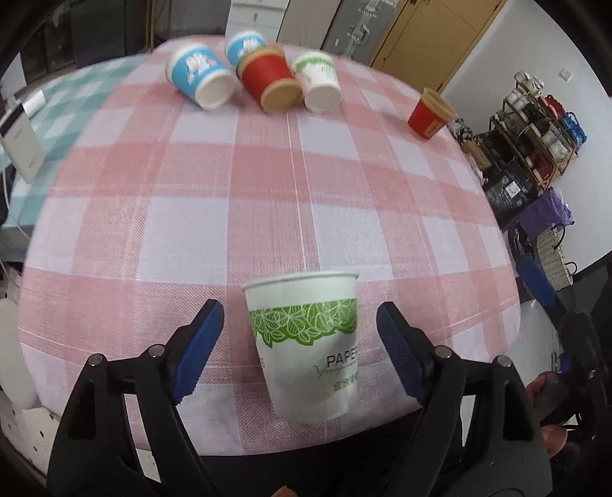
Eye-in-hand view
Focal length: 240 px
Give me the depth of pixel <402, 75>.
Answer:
Its depth is about 1912 mm.
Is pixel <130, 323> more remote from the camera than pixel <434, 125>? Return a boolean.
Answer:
false
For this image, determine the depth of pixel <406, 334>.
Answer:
Pixel <406, 334> sits about 84 mm away.
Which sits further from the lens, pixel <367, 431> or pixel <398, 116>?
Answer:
Pixel <398, 116> sits farther back.
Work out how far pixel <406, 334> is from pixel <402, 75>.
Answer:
Roughly 2803 mm in a straight line.
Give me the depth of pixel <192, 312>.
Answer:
About 154 mm from the camera.
